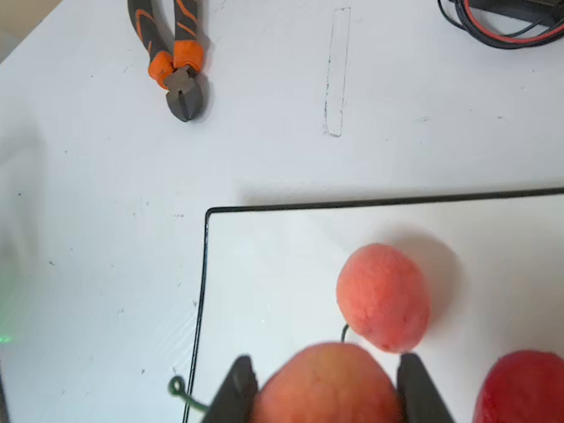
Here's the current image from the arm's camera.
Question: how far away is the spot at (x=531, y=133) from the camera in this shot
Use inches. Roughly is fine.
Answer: Approximately 7 in.

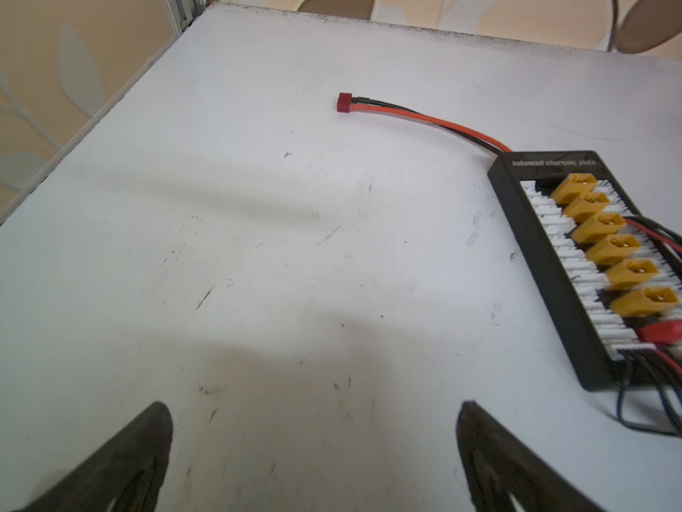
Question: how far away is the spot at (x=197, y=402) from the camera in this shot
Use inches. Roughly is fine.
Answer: Approximately 5 in.

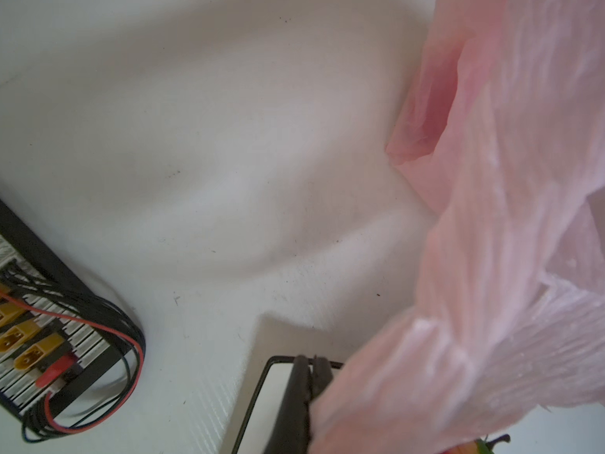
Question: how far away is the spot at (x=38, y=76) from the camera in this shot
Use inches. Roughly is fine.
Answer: Approximately 7 in.

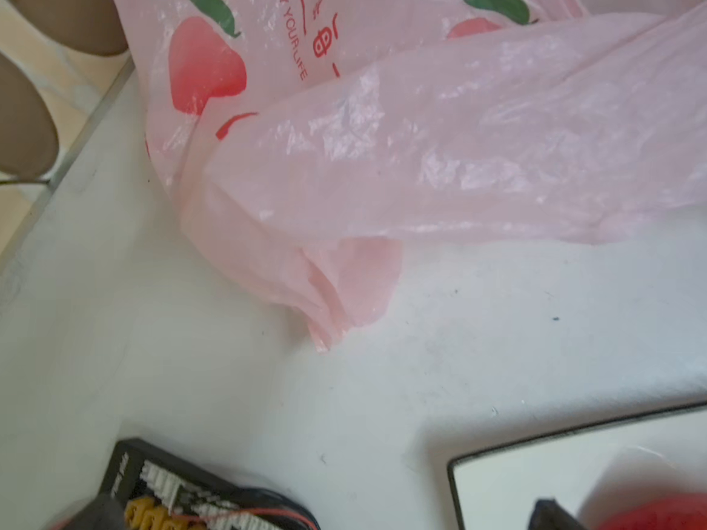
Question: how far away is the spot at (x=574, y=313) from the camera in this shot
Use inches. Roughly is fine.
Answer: Approximately 10 in.

